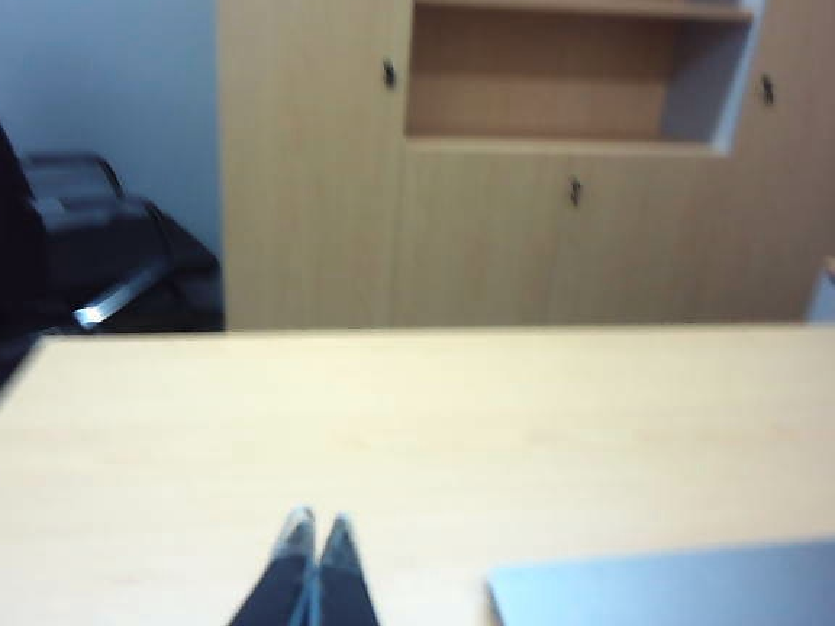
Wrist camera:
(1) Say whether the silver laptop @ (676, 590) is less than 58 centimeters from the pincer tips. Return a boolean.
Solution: True
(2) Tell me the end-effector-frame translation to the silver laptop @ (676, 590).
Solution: Right 18.7 centimeters, down 28.4 centimeters, forward 20.0 centimeters
